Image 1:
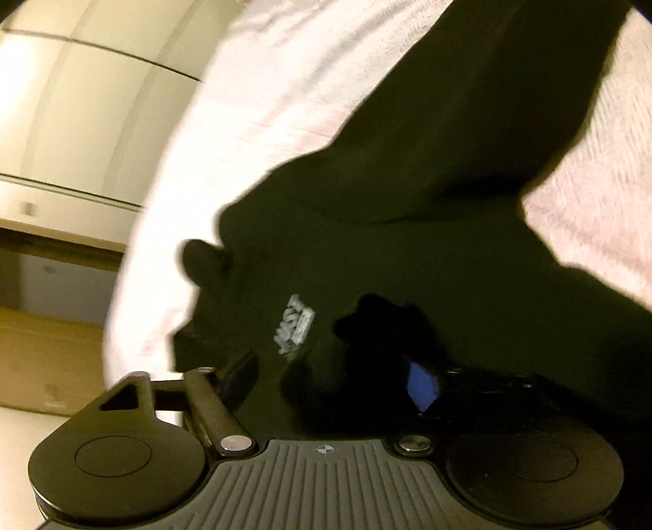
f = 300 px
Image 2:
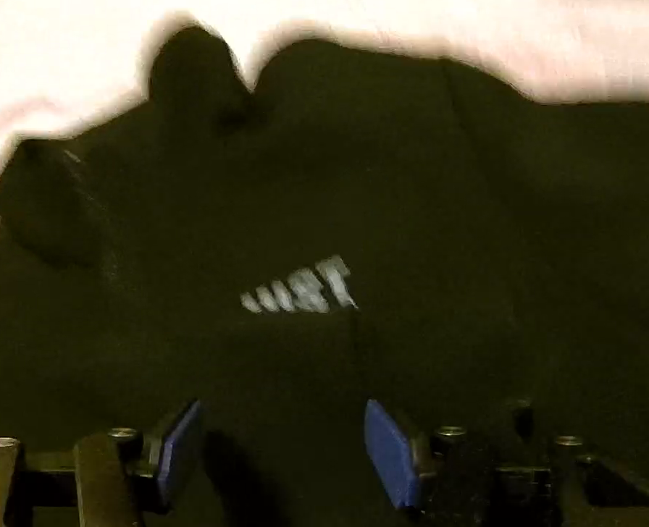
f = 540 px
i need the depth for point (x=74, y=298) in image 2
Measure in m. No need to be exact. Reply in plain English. Approximately 0.2 m.
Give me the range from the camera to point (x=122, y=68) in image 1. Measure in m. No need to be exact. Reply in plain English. It's about 1.0 m away.
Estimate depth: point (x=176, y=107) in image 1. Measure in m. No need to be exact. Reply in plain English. 1.3 m or so.
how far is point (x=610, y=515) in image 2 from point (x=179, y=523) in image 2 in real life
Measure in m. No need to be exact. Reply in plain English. Around 0.1 m.
